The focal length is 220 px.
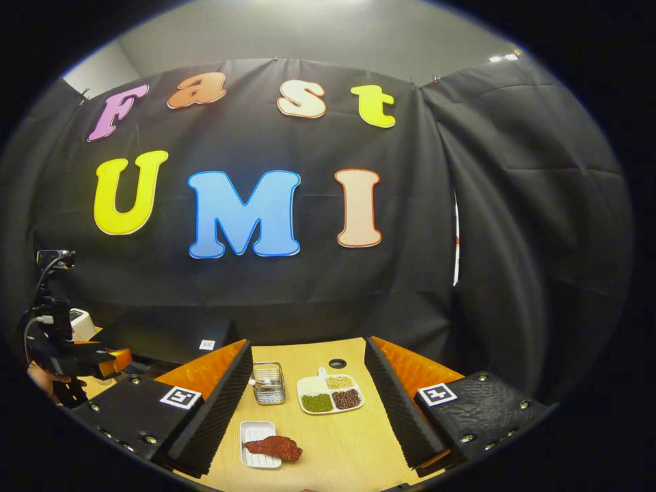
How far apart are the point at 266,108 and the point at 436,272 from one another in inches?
36.23

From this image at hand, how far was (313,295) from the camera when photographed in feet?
2.271

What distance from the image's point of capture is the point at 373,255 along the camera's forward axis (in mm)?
742

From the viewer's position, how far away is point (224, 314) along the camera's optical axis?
610mm

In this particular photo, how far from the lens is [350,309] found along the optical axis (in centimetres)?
73.0

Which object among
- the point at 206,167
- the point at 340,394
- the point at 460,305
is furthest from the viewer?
the point at 460,305

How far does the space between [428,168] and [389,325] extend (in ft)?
2.320

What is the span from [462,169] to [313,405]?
98.8 cm

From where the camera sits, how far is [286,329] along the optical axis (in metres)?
0.671

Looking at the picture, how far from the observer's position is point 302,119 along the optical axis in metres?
0.641

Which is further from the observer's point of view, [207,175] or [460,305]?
[460,305]

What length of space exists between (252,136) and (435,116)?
2.666 ft

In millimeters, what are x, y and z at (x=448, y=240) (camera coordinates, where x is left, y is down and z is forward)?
(-476, -25, 769)

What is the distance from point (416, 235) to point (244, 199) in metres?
0.606

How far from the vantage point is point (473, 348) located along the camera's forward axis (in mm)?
627

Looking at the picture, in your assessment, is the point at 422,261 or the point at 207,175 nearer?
the point at 207,175

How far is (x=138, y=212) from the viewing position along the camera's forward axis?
1.600 feet

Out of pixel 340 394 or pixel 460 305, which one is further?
pixel 460 305

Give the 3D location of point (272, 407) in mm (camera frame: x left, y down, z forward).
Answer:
(114, 424, 361)

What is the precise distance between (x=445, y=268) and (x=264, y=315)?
2.272ft

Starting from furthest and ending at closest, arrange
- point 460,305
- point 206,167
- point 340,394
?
point 460,305 > point 206,167 > point 340,394

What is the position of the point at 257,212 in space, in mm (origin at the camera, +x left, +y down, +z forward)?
(209, -115, 628)

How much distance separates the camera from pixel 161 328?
380mm
